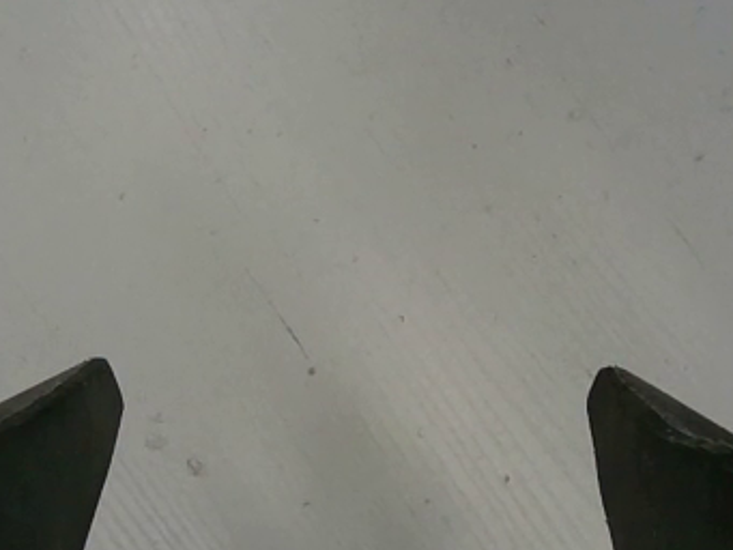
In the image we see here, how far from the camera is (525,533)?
0.265m

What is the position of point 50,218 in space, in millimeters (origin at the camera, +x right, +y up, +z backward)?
(-108, 19, -291)

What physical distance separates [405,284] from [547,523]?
0.297ft

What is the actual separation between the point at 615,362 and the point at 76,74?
0.215 meters

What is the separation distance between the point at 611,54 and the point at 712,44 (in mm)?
39

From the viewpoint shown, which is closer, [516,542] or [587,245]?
[516,542]

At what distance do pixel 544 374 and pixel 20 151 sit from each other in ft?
0.646

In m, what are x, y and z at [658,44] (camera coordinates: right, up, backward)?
(0.109, 0.086, -0.312)

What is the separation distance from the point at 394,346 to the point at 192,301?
0.227 ft

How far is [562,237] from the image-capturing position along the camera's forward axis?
29.1 centimetres

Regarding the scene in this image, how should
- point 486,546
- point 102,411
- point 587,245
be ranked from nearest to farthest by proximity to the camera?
1. point 102,411
2. point 486,546
3. point 587,245

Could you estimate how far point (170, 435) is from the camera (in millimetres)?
272

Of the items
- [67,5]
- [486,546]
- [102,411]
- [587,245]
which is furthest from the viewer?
[67,5]

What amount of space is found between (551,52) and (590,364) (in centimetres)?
11.6

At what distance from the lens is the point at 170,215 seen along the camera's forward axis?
29.2cm

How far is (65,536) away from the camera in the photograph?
128 millimetres

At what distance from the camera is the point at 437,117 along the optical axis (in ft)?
0.993

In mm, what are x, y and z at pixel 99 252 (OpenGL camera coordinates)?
(-90, 8, -288)

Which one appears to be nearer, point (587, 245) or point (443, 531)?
point (443, 531)

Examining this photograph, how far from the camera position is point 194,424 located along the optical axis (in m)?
0.273

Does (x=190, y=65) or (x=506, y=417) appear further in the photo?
(x=190, y=65)

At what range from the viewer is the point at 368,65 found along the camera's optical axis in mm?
308

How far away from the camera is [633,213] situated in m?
0.294
